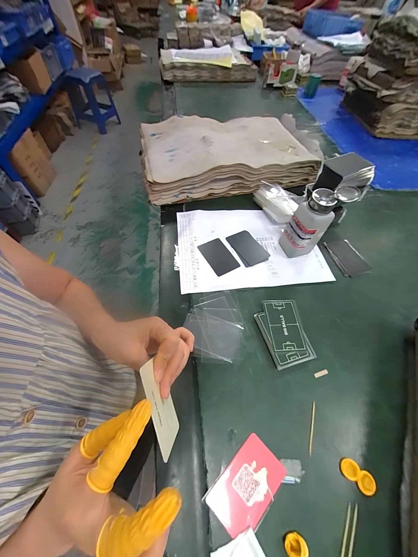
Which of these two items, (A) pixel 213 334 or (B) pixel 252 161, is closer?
(A) pixel 213 334

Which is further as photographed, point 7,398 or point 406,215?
point 406,215

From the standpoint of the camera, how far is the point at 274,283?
382 millimetres

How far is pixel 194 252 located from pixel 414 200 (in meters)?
0.625

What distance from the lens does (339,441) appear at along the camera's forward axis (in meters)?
0.262

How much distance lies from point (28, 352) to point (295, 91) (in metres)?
1.297

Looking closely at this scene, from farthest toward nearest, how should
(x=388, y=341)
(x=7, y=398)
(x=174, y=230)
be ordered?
(x=174, y=230) → (x=388, y=341) → (x=7, y=398)

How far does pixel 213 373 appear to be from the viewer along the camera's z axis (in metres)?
0.295

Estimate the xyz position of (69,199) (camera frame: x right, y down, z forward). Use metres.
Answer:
(-1.117, -0.636, 1.630)

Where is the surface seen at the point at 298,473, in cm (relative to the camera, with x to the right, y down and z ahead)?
(10.8, 23.4, 24.4)

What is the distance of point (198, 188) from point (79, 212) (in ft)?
4.682

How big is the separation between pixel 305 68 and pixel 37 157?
6.047ft

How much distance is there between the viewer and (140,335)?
0.778 feet

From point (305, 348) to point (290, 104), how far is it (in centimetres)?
102.4

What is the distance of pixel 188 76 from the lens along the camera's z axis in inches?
36.46

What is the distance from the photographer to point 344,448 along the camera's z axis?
25.8 cm

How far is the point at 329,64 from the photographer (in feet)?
3.589

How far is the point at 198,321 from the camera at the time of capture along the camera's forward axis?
13.12 inches

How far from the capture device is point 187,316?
339mm

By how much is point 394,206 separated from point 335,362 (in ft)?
1.563

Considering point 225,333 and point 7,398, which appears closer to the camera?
point 7,398

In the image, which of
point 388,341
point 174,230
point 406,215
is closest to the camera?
point 388,341

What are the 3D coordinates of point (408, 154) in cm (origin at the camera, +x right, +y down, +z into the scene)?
(66.8, -41.7, 68.1)
